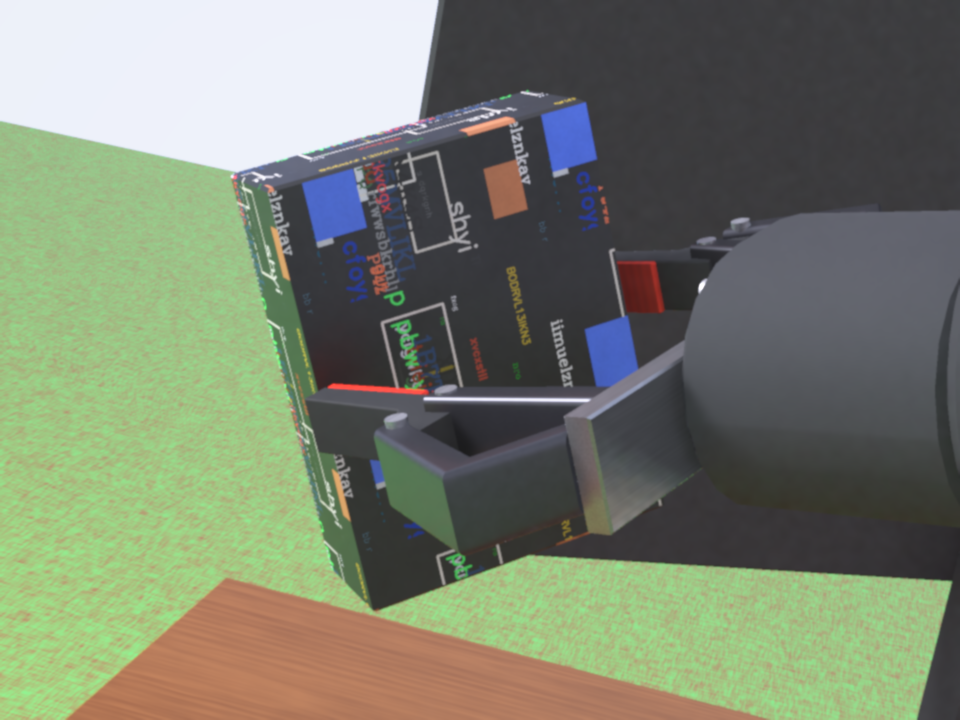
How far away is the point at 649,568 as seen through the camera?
284.7cm

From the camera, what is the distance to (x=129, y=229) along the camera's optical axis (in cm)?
451.9

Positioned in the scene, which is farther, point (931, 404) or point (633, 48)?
point (633, 48)

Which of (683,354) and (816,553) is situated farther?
(816,553)

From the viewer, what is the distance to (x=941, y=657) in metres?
0.73

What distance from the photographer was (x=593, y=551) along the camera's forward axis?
0.68m

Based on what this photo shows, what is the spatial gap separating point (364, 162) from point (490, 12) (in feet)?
0.76

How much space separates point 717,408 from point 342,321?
0.315ft

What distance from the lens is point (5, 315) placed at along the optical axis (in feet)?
11.78

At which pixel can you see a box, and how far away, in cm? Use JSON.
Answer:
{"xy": [435, 298], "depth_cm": 40.6}

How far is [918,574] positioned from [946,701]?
5.1cm

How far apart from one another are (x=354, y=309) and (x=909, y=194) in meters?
0.33

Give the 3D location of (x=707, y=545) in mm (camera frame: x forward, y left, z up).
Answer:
(693, -86, -70)

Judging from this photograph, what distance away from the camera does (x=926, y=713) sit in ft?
2.41

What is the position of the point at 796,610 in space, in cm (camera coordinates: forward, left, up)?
(278.2, -47.9, -37.9)

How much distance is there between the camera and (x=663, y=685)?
242.8 cm

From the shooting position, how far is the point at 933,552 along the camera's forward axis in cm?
72.2

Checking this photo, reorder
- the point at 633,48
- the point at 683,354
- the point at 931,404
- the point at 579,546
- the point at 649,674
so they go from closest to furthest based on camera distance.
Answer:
the point at 931,404 < the point at 683,354 < the point at 633,48 < the point at 579,546 < the point at 649,674
